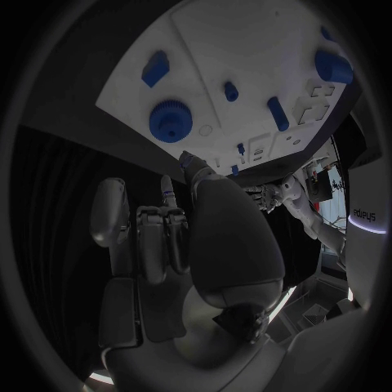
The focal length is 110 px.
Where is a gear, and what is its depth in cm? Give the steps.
Position in the image: (170, 120)
Edges: (170, 100), (170, 142)
Size in the image = 142 - 100 = 42 px
True size: about 5.1 cm
Depth = focal length * true size / size in the image = 110 * 5.1 / 42 = 13.4 cm
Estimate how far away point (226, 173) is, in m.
0.367
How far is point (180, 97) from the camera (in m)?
0.114
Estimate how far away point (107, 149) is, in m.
0.161
